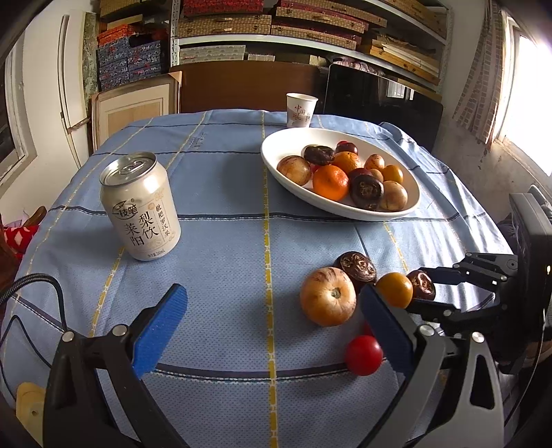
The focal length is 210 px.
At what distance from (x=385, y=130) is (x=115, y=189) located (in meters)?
0.706

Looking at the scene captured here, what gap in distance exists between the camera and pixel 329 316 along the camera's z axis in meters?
0.140

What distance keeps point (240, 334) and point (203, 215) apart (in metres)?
0.140

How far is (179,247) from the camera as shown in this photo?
20.1 centimetres

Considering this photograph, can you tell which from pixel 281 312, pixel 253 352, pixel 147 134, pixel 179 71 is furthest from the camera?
pixel 179 71

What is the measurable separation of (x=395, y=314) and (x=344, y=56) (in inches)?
59.61

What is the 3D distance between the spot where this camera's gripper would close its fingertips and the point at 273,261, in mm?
69

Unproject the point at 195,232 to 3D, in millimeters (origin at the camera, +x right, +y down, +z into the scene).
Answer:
(-82, 6, 215)

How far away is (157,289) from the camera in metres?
0.164

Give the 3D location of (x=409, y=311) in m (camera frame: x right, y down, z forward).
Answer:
(0.131, 0.081, 0.162)

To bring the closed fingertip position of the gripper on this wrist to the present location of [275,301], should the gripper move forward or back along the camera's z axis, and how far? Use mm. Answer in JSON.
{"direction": "forward", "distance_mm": 41}

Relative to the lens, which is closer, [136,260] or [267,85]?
[136,260]

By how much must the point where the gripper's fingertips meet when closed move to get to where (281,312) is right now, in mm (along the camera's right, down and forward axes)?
(7, 35, 34)

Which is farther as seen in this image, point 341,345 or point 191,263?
point 191,263

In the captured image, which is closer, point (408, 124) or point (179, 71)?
point (179, 71)

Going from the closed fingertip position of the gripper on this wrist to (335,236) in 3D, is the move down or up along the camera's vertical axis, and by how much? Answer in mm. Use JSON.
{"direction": "up", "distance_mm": 24}

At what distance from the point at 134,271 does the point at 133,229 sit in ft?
0.170

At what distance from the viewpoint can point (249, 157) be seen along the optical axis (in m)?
0.340

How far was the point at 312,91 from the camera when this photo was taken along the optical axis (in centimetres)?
108.1

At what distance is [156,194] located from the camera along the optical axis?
0.148 meters

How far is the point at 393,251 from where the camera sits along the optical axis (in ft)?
0.728

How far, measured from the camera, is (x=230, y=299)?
168mm

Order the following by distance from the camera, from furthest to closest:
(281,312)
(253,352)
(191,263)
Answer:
(191,263)
(281,312)
(253,352)

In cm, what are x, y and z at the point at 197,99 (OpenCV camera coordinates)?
(-45.1, -76.1, 104.0)

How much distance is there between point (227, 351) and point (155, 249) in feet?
0.361

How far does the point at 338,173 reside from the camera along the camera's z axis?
0.237 metres

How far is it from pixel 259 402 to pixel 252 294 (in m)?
0.091
